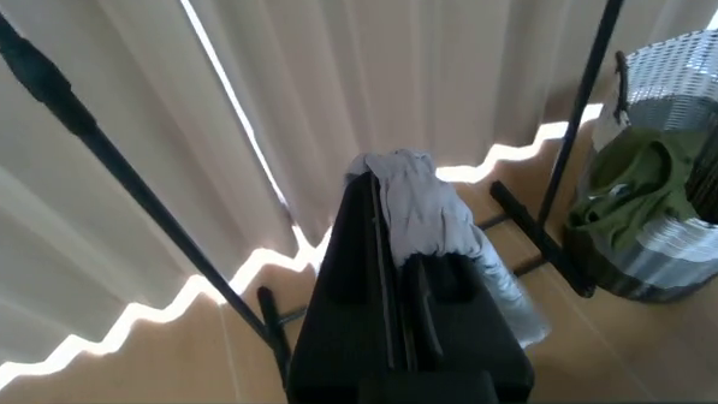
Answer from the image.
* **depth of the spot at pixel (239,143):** 32.3 in.
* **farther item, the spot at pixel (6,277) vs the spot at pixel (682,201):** The spot at pixel (6,277).
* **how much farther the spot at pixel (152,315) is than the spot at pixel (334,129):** 9.4 in.
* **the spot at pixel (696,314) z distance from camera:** 36.0 in.
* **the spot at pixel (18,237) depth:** 31.3 in.
